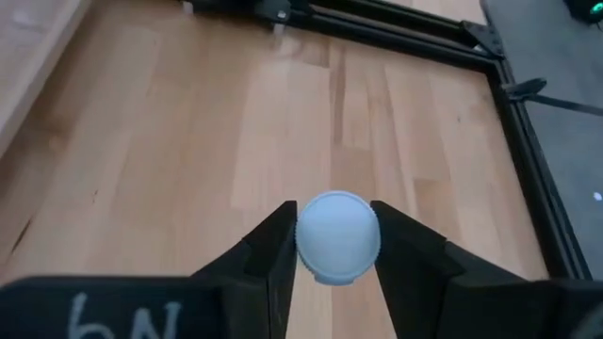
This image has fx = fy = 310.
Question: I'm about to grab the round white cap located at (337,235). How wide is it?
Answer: My estimate is 2.6 centimetres.

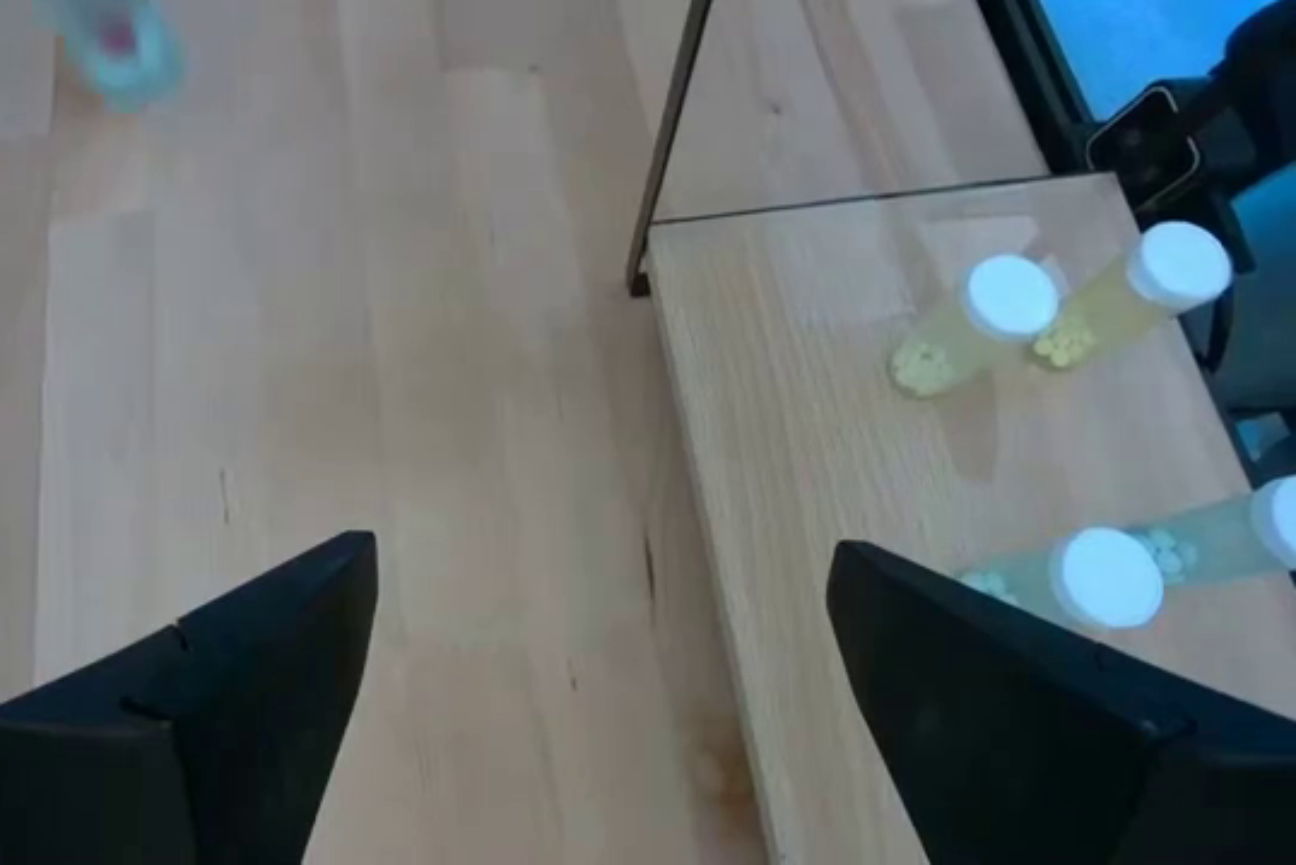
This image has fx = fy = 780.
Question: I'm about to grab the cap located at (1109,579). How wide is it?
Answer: My estimate is 2.8 centimetres.

